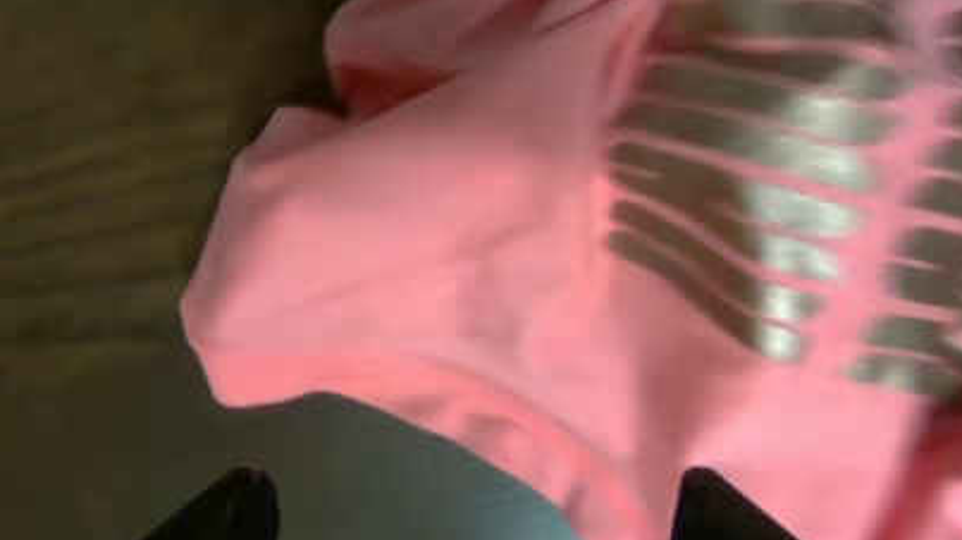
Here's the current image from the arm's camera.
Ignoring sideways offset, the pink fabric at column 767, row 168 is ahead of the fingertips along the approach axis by eleven centimetres.
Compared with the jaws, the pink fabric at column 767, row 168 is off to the right.
